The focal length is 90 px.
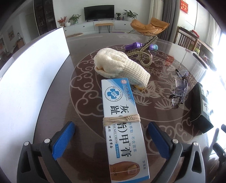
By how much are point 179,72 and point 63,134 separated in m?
0.286

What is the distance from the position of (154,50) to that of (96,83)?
0.253m

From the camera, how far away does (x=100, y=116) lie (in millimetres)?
120

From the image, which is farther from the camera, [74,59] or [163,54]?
[163,54]

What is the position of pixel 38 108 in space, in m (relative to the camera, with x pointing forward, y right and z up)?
(0.118, -0.132, -0.021)

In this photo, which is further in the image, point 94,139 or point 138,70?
point 138,70

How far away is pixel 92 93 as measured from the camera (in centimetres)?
14.3

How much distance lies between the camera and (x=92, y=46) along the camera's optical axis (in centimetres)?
26.0

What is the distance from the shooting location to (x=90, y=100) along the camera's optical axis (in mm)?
136

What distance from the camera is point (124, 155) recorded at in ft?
0.229

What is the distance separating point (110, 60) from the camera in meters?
0.123

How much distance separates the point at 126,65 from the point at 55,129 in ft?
0.492

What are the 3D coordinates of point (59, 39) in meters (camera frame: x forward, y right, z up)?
(0.159, -0.135, 0.152)

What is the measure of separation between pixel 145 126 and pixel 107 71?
0.338 ft

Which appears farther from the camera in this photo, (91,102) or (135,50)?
(135,50)

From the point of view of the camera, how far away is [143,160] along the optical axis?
66mm

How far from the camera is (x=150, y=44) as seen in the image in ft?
0.471
